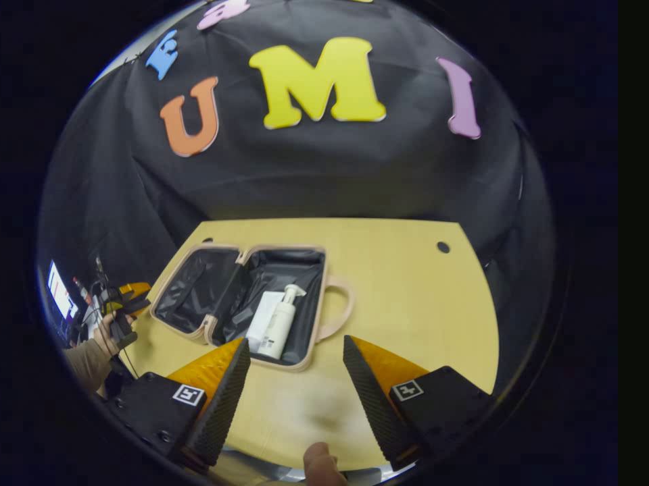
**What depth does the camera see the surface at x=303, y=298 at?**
0.492 metres

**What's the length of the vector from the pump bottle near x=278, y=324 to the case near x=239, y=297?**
0.143 metres

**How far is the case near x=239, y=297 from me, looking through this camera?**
0.477 metres

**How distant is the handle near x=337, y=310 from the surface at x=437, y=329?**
0.243 metres

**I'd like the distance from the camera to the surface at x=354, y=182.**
0.643 metres

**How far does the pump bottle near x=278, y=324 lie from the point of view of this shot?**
0.402 metres

